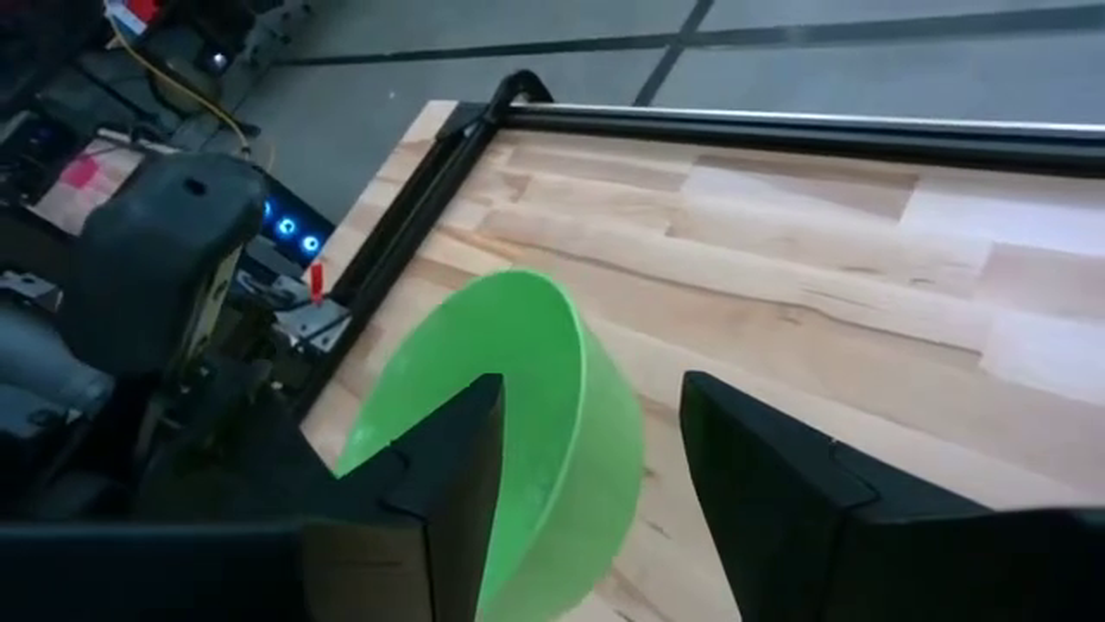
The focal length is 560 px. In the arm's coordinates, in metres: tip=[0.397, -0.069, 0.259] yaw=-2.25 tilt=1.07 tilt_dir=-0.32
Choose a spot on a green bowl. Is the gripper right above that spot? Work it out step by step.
Green bowl: at (505, 329)
Going straight down, the gripper lands at: (849, 588)
Gap right in the image: about -0.066 m
Gap up in the image: about 0.067 m
Image right, in the arm's axes = (cos(yaw), sin(yaw)) = (cos(-2.25), sin(-2.25)) = (-0.628, -0.778)
Image up, in the arm's axes = (-sin(yaw), cos(yaw)) = (0.778, -0.628)
Move = gap right * image right + gap up * image up = -0.066 * (-0.628, -0.778) + 0.067 * (0.778, -0.628) = (0.094, 0.009) m
Target = tip + move = (0.397, -0.069) + (0.094, 0.009) = (0.491, -0.060) m
Length of the move = sqrt(0.094^2 + 0.009^2) = 0.094 m
Lined up (within 0.02 m)? 0.094 >= 0.02, so no
